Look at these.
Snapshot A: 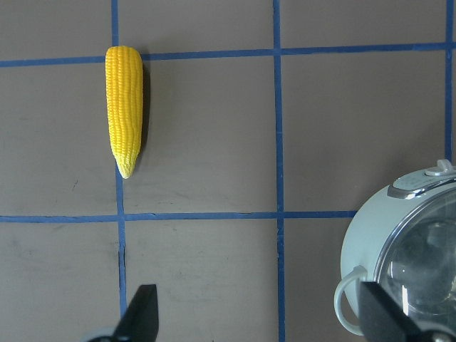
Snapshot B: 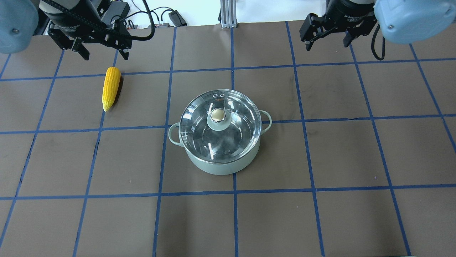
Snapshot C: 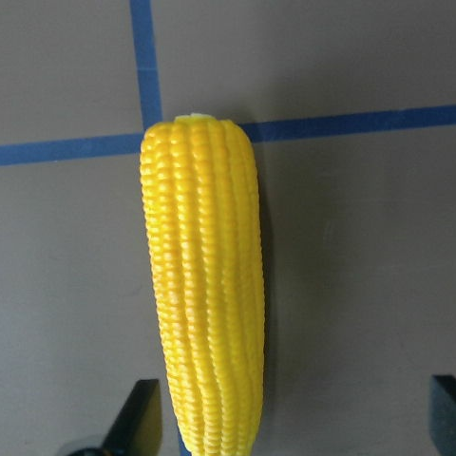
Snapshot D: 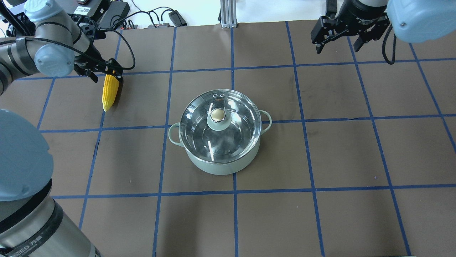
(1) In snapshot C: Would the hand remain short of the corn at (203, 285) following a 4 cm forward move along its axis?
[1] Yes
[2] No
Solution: [2]
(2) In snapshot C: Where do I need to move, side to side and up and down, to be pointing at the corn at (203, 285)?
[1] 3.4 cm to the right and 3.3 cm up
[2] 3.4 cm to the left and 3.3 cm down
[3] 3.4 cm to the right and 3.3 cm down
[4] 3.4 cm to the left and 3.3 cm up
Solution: [4]
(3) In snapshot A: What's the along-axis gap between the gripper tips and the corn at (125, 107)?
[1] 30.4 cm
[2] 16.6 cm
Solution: [1]
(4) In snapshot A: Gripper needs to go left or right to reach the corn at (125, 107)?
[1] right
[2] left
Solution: [2]
